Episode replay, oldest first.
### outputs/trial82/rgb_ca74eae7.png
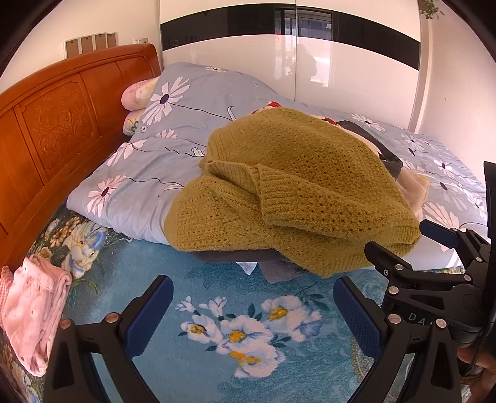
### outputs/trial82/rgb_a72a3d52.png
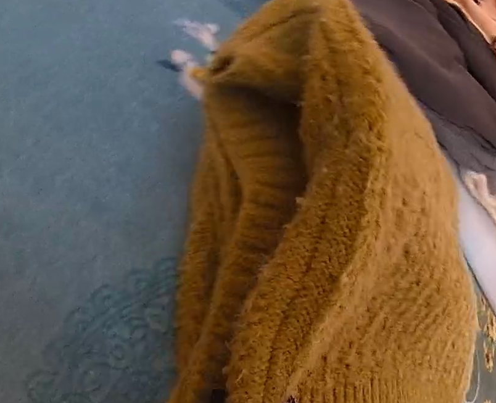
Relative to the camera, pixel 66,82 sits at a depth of seven inches.
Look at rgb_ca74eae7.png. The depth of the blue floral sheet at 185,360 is eight inches.
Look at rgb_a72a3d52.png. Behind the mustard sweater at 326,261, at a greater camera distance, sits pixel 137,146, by three inches.
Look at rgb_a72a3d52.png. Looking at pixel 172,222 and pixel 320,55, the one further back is pixel 172,222.
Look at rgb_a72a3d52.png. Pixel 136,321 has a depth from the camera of six inches.
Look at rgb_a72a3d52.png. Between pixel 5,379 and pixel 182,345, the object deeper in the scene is pixel 182,345.
